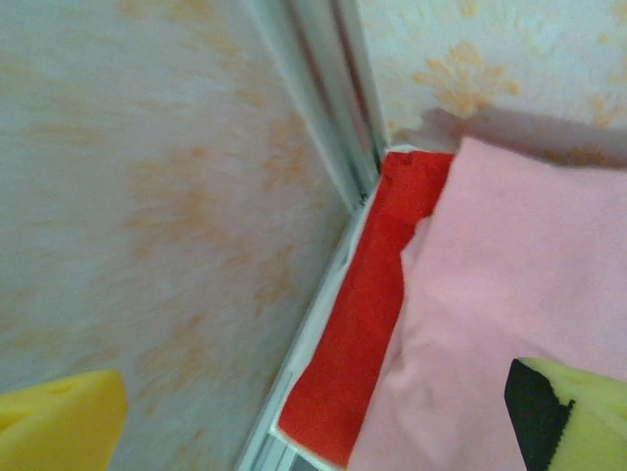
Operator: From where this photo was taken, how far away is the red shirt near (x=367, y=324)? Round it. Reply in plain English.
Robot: The red shirt near (x=367, y=324) has a depth from the camera of 0.22 m.
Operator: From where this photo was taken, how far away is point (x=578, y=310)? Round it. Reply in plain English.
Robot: Point (x=578, y=310) has a depth from the camera of 0.17 m.
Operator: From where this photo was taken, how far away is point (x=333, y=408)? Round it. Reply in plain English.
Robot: Point (x=333, y=408) has a depth from the camera of 0.21 m.
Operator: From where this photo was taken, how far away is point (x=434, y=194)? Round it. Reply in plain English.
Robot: Point (x=434, y=194) has a depth from the camera of 0.22 m.
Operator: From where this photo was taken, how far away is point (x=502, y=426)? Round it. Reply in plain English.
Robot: Point (x=502, y=426) has a depth from the camera of 0.16 m.
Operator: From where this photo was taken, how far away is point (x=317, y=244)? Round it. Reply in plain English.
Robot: Point (x=317, y=244) has a depth from the camera of 0.32 m.
